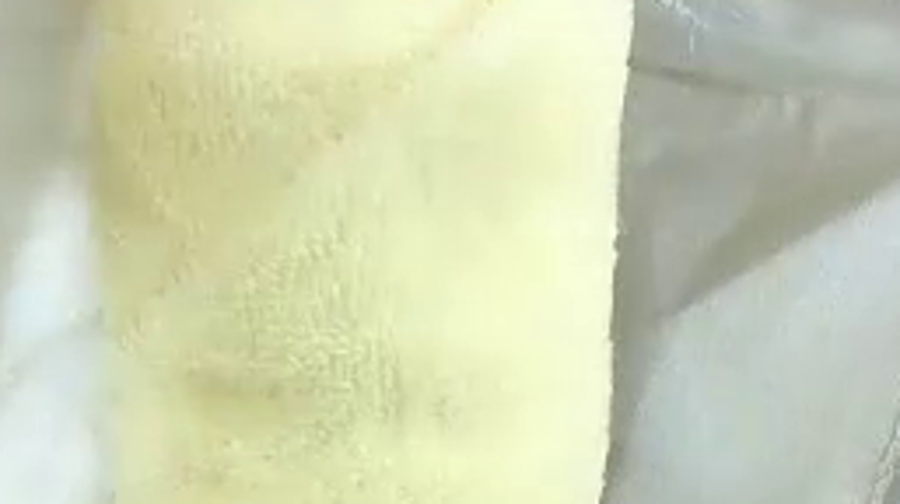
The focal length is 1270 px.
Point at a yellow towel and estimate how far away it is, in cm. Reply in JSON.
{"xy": [341, 414], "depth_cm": 17.3}
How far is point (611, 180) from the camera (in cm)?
18.3
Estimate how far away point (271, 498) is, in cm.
17.8
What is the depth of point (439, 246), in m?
0.166
